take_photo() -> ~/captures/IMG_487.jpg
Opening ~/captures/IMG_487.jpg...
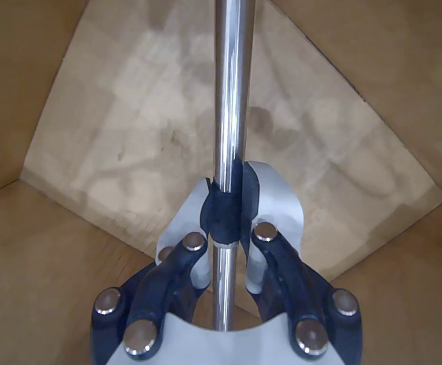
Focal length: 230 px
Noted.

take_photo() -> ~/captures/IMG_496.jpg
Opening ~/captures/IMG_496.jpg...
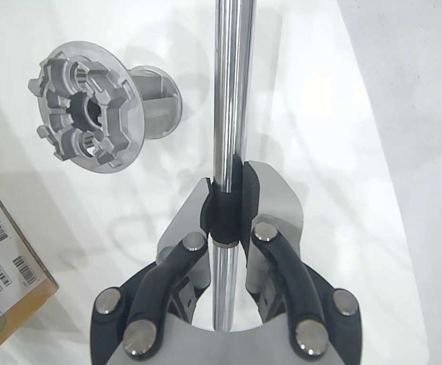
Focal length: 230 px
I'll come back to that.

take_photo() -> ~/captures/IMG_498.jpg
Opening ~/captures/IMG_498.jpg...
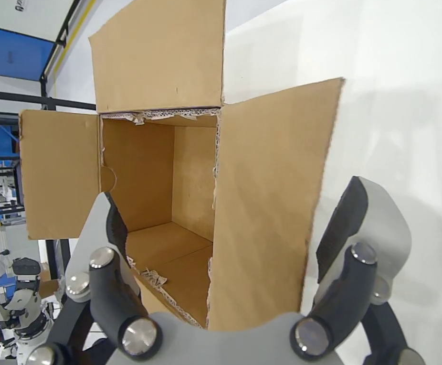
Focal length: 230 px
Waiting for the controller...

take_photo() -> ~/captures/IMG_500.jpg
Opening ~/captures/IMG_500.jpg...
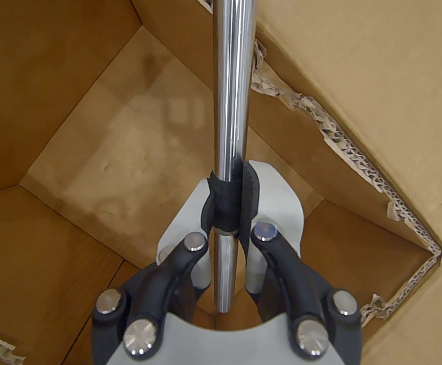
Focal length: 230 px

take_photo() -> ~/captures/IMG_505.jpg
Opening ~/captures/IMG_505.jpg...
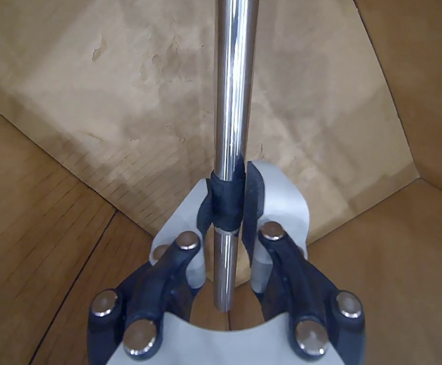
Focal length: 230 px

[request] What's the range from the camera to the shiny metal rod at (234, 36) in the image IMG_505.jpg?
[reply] 7.2 cm
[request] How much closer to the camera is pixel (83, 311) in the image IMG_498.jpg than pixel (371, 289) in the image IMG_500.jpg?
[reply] 8.9 cm
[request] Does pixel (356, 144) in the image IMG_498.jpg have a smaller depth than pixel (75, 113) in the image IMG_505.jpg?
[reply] No
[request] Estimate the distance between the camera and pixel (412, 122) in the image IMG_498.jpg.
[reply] 21.8 cm
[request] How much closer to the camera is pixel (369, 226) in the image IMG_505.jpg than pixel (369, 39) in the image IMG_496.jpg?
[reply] 33.7 cm
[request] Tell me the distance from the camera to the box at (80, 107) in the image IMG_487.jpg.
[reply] 15.7 cm
